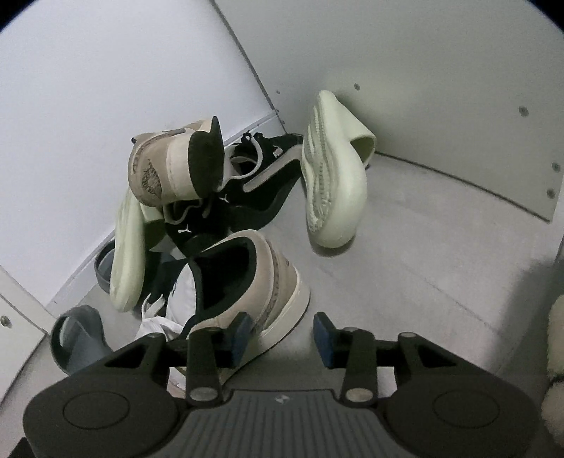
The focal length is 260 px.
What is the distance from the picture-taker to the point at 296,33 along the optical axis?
0.286 m

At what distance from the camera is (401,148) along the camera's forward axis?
1.015ft

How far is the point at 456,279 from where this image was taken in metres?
0.189

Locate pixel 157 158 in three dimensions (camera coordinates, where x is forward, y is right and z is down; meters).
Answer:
(0.217, -0.120, -0.091)

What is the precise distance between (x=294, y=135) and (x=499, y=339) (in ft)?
1.351

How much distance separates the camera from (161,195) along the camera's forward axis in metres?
0.234

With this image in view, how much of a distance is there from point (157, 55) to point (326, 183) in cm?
42.7

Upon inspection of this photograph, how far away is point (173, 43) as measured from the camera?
0.351m

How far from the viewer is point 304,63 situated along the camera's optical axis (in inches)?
12.99

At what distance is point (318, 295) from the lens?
242mm

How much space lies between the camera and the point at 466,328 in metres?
0.160

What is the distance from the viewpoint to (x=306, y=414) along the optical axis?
0.049 meters

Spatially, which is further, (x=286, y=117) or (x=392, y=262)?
(x=286, y=117)

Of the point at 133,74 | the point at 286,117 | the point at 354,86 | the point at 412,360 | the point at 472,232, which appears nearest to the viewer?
the point at 412,360

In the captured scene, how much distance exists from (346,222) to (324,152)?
8.7cm

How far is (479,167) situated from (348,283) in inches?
7.88

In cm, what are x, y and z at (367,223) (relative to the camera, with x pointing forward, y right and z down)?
(27.5, 9.2, -3.3)

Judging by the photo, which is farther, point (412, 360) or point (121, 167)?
point (121, 167)

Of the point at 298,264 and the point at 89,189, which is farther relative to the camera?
the point at 89,189

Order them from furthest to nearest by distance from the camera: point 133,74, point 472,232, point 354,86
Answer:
point 133,74 > point 354,86 > point 472,232

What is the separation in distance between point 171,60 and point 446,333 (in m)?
0.585

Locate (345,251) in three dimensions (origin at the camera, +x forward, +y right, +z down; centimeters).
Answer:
(26.3, 6.4, -0.2)

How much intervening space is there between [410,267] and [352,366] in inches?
6.99
